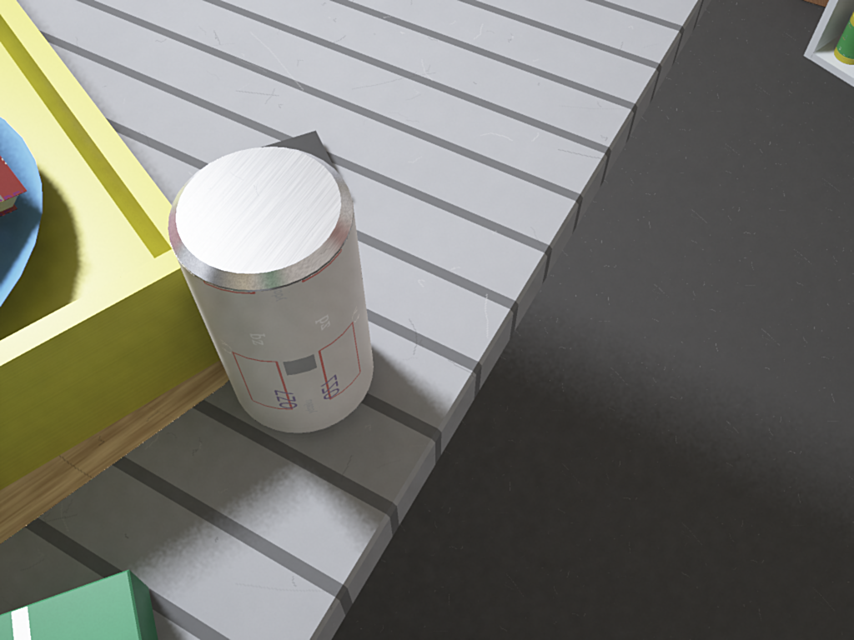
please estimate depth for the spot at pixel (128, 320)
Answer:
From the viewpoint of this photo, the spot at pixel (128, 320) is 34.1 cm away.
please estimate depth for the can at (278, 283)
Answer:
From the viewpoint of this photo, the can at (278, 283) is 28.0 cm away.
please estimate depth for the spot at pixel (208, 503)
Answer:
From the viewpoint of this photo, the spot at pixel (208, 503) is 36.2 cm away.
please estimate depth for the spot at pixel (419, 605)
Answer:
From the viewpoint of this photo, the spot at pixel (419, 605) is 119.2 cm away.
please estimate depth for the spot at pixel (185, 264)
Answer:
From the viewpoint of this photo, the spot at pixel (185, 264) is 28.5 cm away.
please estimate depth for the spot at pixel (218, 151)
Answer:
From the viewpoint of this photo, the spot at pixel (218, 151) is 47.6 cm away.
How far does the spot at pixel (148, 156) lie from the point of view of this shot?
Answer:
From where the picture was taken, the spot at pixel (148, 156) is about 47.4 cm away.
